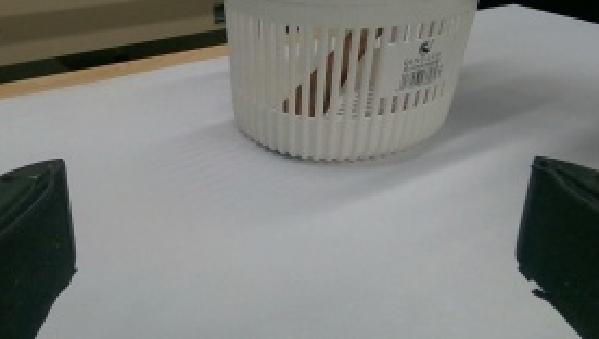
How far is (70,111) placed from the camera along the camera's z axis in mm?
336

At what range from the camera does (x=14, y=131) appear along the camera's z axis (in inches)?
12.08

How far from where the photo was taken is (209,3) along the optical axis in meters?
1.48

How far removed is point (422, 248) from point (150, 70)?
328 millimetres

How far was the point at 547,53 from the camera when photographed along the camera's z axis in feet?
1.56

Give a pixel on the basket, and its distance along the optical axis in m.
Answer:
(348,92), 0.259 m

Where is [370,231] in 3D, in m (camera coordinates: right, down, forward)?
(0.033, 0.030, 0.236)

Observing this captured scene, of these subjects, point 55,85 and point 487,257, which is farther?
point 55,85

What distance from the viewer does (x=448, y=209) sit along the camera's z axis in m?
0.26

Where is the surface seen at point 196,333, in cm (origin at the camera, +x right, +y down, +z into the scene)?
(-4.0, 6.2, 17.9)

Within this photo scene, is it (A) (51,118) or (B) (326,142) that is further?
(A) (51,118)

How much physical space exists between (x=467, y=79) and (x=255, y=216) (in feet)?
0.83

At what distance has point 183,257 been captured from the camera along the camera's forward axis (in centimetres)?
21.4

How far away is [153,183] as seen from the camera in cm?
26.2

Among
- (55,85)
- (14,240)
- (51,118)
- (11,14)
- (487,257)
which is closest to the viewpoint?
(14,240)

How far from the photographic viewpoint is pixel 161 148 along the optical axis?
0.29 metres

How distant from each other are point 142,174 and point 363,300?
0.15 metres

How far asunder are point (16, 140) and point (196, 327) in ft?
0.68
